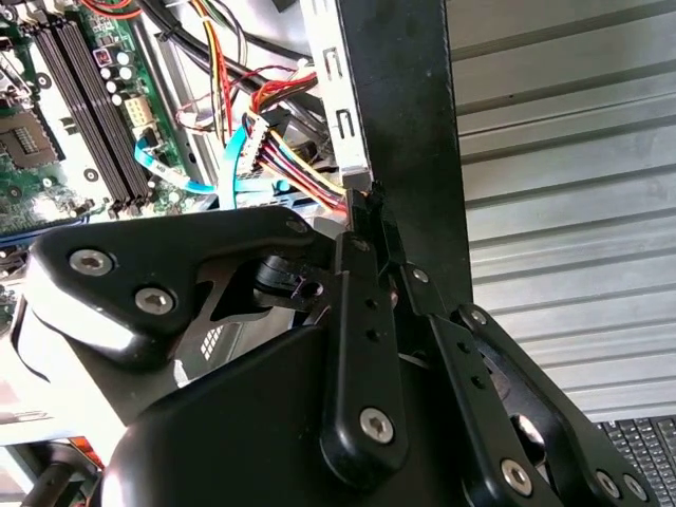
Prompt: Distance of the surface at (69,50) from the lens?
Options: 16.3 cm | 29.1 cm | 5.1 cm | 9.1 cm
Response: 29.1 cm

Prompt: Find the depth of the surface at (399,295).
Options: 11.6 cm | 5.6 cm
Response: 11.6 cm

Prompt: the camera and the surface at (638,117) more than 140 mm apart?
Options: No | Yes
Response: Yes

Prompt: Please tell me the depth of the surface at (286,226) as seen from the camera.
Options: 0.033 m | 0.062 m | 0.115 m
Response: 0.115 m

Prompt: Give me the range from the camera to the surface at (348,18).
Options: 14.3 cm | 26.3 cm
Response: 14.3 cm

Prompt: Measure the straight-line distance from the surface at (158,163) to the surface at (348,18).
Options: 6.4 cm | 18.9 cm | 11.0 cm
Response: 18.9 cm

